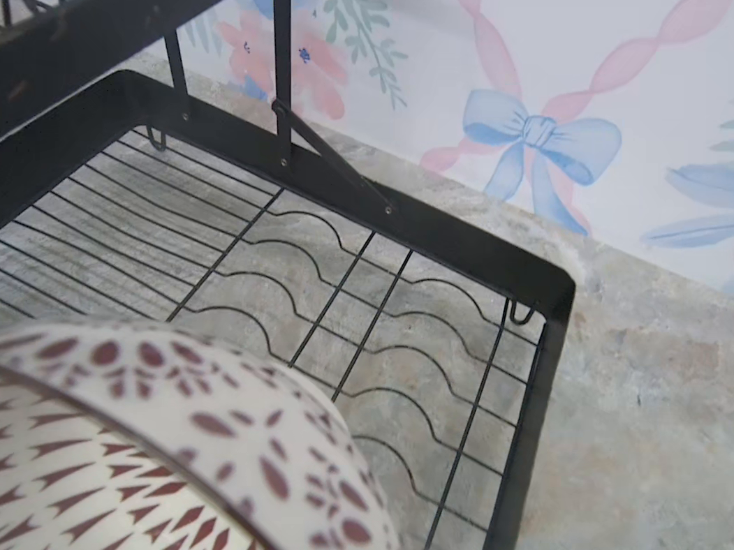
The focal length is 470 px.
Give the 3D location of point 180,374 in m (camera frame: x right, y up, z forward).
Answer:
(-0.025, -0.013, 0.066)

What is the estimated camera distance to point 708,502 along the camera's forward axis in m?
0.315

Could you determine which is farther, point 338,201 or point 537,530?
point 338,201

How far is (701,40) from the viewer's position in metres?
0.339

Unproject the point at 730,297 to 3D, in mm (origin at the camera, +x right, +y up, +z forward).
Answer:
(363, -22, 438)

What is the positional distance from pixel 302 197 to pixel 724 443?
0.398 meters

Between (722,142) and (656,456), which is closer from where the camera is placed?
(656,456)

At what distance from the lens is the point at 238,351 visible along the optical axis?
8.0cm

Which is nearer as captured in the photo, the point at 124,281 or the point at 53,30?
the point at 53,30

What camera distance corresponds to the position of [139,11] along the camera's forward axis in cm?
14.8

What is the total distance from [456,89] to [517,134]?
6.9 centimetres

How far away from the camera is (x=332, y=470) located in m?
0.069

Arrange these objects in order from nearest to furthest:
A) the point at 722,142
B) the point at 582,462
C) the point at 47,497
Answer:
the point at 47,497
the point at 582,462
the point at 722,142

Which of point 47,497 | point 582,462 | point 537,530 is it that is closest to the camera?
point 47,497

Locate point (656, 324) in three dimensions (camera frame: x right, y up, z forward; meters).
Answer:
(0.267, -0.044, 0.409)

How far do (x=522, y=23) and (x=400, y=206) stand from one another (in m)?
0.170

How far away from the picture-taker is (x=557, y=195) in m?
0.463

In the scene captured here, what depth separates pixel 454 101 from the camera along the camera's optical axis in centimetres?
45.1

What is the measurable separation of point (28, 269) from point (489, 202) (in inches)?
15.67

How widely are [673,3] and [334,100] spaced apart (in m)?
0.307

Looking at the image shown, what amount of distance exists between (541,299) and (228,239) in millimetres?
263

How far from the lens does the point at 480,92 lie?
435 mm

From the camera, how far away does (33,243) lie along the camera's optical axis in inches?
15.30
